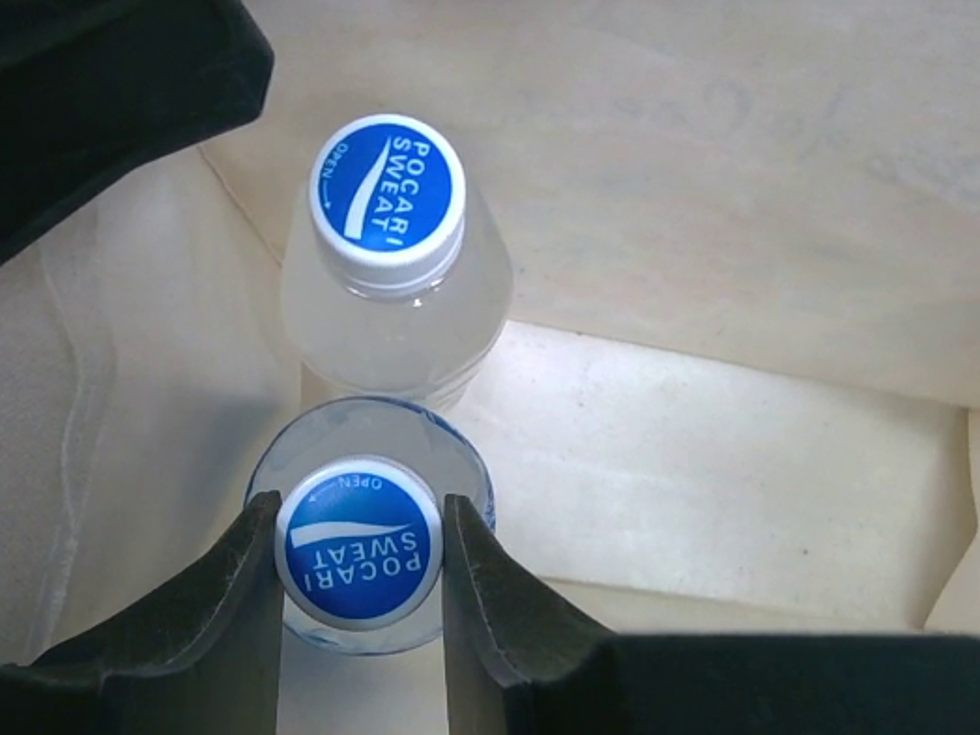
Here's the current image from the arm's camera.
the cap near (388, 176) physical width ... 2.7 centimetres.
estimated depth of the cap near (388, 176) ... 12.7 centimetres.
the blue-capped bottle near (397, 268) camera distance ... 13.0 centimetres.
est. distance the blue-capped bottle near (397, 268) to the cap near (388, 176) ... 1.6 centimetres.
